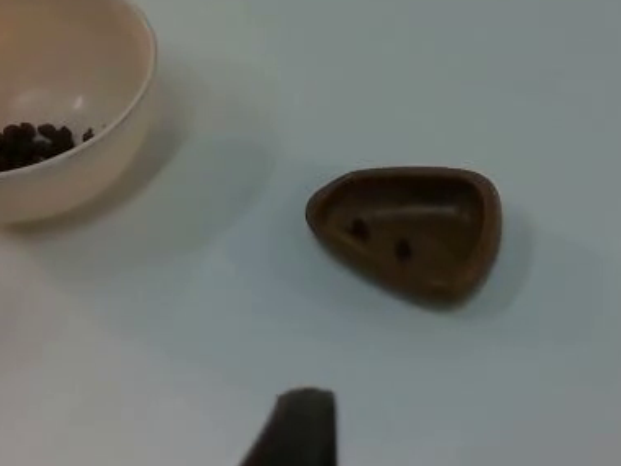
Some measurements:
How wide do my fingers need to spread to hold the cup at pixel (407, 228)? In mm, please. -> 88 mm
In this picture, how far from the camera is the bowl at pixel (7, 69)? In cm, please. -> 54.9 cm
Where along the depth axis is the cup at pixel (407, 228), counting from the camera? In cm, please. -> 48.5 cm
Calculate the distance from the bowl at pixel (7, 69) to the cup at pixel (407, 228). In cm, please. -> 24.1 cm
